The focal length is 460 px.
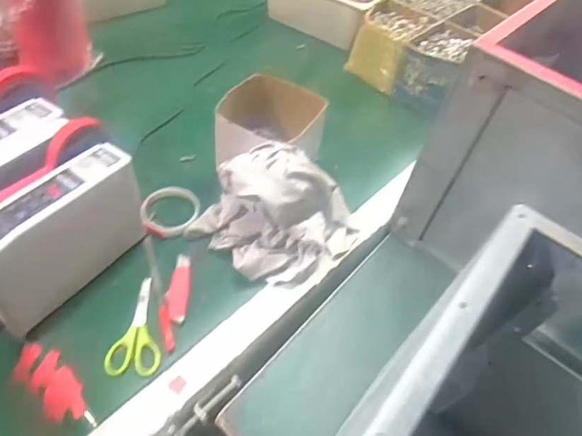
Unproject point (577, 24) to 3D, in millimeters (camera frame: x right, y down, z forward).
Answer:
(408, -276, 673)

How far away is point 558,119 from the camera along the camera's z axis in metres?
0.480

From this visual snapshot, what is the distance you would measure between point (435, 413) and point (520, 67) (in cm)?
36.5

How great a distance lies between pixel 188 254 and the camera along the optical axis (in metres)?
0.636

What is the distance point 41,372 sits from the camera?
0.516m

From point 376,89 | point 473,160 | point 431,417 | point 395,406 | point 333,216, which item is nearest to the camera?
point 395,406

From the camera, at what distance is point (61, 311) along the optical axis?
0.560 meters

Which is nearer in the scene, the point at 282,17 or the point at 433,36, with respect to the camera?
the point at 433,36

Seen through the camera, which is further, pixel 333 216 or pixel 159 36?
pixel 159 36

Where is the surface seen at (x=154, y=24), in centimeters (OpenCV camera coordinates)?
(-31.6, -44.7, 104.4)

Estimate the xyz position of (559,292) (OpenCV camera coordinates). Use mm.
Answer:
(196, 55, 343)

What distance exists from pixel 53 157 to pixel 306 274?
1.159 ft

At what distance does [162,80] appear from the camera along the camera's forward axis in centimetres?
91.9

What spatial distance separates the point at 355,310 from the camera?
24.46 inches

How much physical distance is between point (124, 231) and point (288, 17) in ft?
2.262

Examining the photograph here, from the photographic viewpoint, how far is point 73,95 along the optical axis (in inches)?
32.06

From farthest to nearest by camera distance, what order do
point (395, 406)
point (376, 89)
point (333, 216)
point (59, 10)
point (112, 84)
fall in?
1. point (376, 89)
2. point (112, 84)
3. point (59, 10)
4. point (333, 216)
5. point (395, 406)

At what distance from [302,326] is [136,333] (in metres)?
0.206

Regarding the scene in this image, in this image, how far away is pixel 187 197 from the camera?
68.8 centimetres

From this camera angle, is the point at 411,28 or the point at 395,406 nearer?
the point at 395,406

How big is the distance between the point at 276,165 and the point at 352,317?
0.743ft

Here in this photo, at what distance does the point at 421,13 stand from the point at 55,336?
875mm

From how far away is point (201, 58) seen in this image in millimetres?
983
